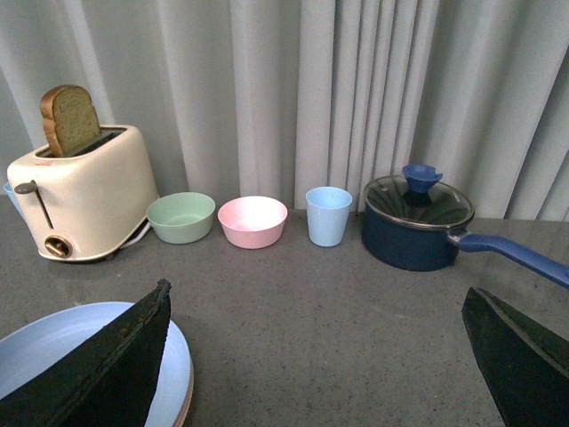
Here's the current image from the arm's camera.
(1) Is the plates at (69, 341) further left than the gripper is?
A) No B) Yes
Solution: B
(2) Is the plates at (69, 341) higher or lower than the gripper's aim point in the wrist camera, and by what distance?
A) 253 millimeters down B) 253 millimeters up
Solution: A
(3) Along the gripper's axis, how far is the plates at (69, 341) ahead of the jaws?
A) 199 millimeters B) 322 millimeters
Solution: A
